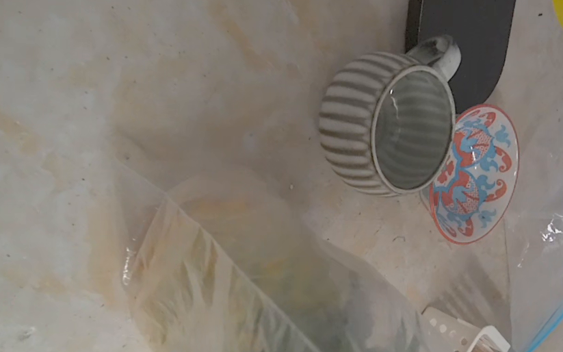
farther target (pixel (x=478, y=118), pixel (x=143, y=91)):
Pixel (x=478, y=118).
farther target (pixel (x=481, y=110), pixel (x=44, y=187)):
Pixel (x=481, y=110).
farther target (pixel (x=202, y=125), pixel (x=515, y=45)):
Pixel (x=515, y=45).
